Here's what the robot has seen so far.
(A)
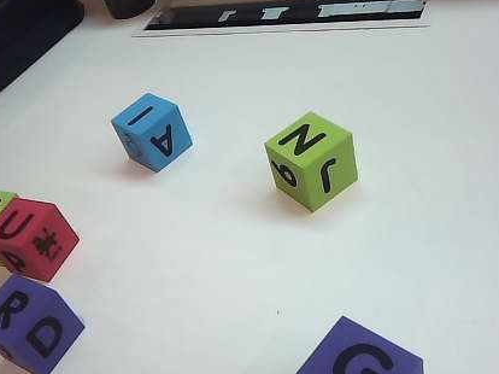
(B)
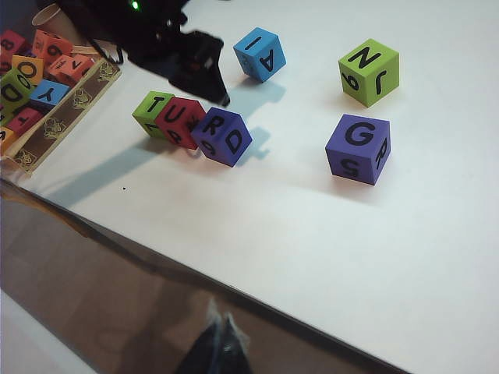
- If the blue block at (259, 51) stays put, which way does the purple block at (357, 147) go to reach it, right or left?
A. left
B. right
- A
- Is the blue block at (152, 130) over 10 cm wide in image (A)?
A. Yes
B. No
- B
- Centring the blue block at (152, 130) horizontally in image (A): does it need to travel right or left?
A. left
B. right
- B
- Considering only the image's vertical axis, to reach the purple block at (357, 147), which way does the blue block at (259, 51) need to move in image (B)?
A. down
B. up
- A
